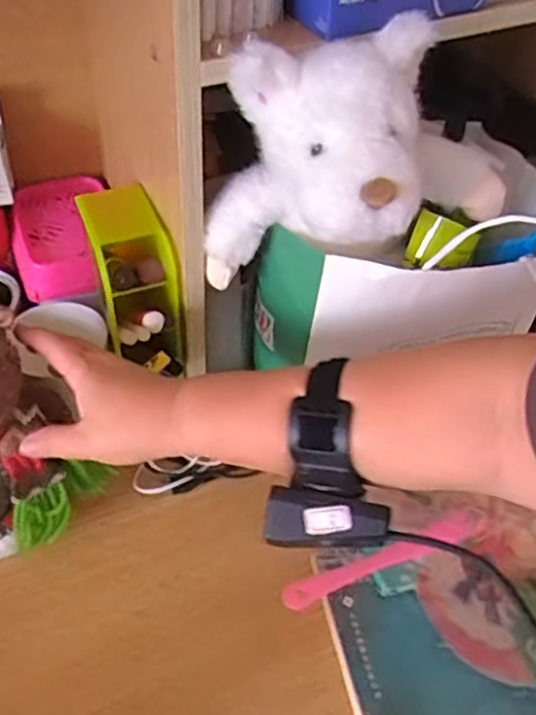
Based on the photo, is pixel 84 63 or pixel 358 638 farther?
pixel 84 63

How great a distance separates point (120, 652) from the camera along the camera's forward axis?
19.74 inches

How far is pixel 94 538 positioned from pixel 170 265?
22.7 cm

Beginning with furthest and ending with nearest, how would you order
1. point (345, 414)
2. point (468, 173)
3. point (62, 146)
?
point (62, 146) > point (468, 173) > point (345, 414)

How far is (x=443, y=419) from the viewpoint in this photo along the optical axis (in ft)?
1.229

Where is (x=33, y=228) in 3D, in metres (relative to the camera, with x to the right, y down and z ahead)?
(-0.218, -0.120, 0.622)

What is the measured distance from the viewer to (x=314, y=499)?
40.2cm

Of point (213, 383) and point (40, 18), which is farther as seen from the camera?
point (40, 18)

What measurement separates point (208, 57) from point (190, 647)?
39.9 cm

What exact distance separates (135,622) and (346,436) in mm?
238

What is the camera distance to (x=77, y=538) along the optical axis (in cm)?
55.4

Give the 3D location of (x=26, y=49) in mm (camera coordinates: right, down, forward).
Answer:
(-210, -268, 566)

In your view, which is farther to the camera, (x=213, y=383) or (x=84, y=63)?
(x=84, y=63)

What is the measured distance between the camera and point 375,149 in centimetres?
37.2

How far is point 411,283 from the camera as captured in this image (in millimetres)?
461

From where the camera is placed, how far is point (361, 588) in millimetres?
520

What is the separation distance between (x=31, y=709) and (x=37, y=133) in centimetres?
47.8

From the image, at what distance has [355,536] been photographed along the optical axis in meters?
0.396

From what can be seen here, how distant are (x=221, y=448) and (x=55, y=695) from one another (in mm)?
215

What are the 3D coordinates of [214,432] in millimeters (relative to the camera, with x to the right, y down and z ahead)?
(-32, 44, 415)

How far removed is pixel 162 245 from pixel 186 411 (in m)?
0.146

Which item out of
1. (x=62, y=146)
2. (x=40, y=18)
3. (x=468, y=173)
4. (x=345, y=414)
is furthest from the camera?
(x=62, y=146)

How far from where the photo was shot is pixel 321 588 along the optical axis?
51.3cm
